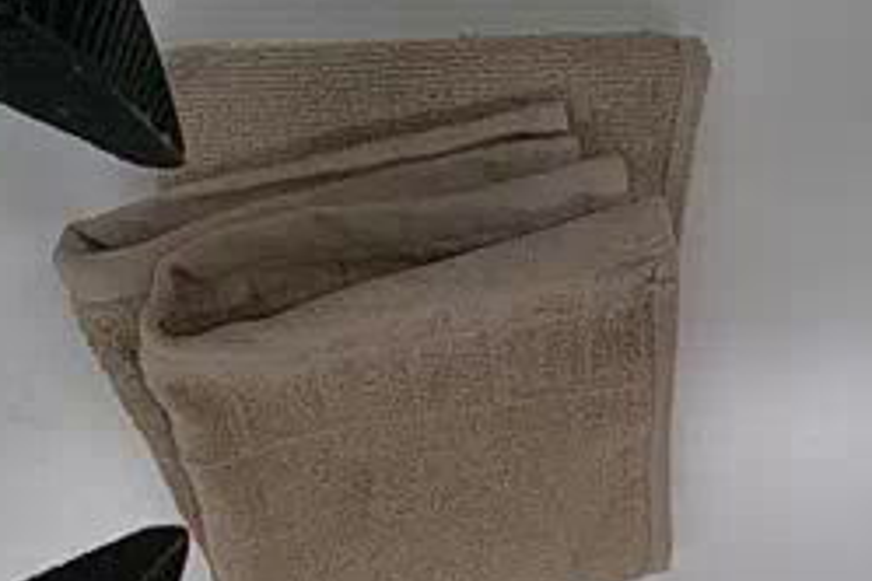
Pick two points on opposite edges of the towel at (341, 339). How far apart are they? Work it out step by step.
Real size ≈ 19.3 cm
Endpoints: (91, 346), (672, 330)
Size in the image = √((672 − 91)² + (346 − 330)²) = 581 px
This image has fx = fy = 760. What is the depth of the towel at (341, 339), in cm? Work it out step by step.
Depth = focal length × real size ÷ size in the image = 760 × 19.3 ÷ 581 = 25.2 cm
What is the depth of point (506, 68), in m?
0.239
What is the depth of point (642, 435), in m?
0.284
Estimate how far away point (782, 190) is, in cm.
28.0
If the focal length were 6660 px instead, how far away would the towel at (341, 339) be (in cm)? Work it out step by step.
Depth = focal length × real size ÷ size in the image = 6660 × 19.3 ÷ 581 = 221.2 cm
